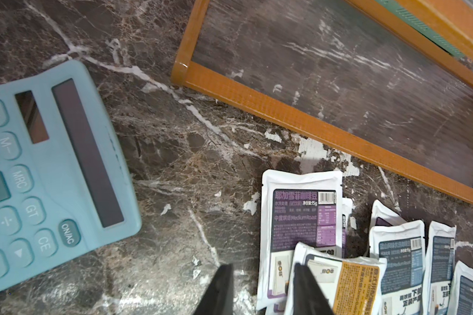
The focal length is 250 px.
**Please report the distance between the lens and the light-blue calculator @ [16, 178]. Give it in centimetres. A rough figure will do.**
16

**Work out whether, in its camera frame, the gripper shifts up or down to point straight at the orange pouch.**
down

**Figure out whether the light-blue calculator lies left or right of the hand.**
left

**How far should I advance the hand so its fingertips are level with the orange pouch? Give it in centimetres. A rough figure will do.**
9

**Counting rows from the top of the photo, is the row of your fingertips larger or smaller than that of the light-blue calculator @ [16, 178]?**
larger

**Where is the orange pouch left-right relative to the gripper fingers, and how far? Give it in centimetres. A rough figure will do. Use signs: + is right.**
+9

